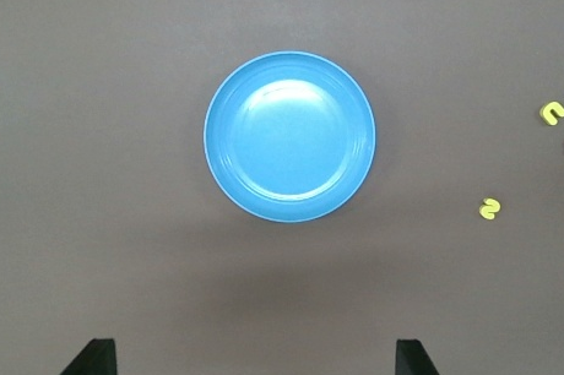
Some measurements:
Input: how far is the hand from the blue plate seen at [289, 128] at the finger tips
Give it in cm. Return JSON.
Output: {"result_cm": 41.3}
